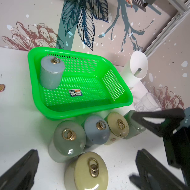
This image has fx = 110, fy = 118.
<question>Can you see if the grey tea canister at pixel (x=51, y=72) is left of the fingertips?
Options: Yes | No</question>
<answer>Yes</answer>
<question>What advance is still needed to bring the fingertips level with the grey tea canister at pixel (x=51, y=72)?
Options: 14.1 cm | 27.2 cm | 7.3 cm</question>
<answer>27.2 cm</answer>
